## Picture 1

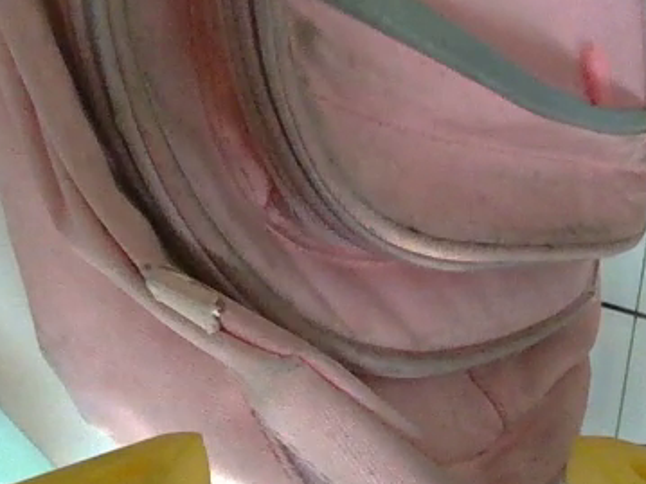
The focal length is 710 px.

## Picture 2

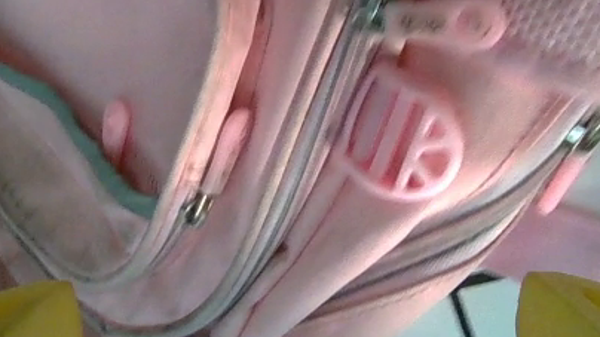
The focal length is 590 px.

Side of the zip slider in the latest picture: right.
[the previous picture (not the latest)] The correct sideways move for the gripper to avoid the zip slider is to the right.
